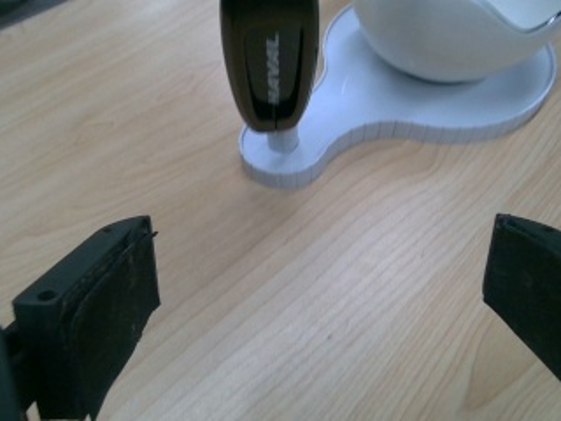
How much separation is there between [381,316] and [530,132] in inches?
6.71

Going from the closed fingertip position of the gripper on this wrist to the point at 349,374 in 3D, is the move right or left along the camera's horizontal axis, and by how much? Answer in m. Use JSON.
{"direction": "right", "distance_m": 0.024}

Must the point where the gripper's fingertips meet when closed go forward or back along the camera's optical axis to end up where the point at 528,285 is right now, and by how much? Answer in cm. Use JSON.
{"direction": "back", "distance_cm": 3.1}

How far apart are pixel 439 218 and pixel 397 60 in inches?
4.09

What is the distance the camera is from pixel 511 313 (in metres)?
0.089

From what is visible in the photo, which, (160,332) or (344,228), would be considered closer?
(160,332)

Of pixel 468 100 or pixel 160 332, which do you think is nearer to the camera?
pixel 160 332

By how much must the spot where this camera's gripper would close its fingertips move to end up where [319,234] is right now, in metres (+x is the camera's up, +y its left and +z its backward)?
(-0.006, -0.014, -0.111)

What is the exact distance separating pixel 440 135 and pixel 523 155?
0.177 ft

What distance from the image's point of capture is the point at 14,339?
61mm

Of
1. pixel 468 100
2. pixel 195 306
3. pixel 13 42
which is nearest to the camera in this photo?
pixel 195 306

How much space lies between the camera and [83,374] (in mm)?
65

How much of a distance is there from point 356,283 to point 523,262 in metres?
0.128

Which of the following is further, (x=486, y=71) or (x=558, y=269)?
(x=486, y=71)

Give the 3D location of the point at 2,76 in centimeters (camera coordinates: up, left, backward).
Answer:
(11.4, 23.7, -32.1)

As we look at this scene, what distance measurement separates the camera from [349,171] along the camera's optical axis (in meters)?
0.247

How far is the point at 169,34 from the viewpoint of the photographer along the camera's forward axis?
0.338m

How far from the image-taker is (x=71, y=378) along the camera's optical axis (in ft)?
0.204

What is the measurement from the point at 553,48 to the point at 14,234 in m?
0.415

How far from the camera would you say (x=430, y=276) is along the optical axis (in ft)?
0.678

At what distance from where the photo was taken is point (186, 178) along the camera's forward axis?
25.2 centimetres

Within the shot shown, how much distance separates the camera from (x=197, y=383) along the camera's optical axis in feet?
0.608

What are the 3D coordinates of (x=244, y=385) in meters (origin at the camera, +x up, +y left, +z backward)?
(-0.085, 0.017, -0.184)

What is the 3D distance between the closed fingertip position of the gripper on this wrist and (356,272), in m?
0.106

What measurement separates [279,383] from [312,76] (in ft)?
0.483

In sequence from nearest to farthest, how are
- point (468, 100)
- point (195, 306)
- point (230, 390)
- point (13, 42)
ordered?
point (230, 390) → point (195, 306) → point (468, 100) → point (13, 42)

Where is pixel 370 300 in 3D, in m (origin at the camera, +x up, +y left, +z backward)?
(-0.048, -0.048, -0.202)
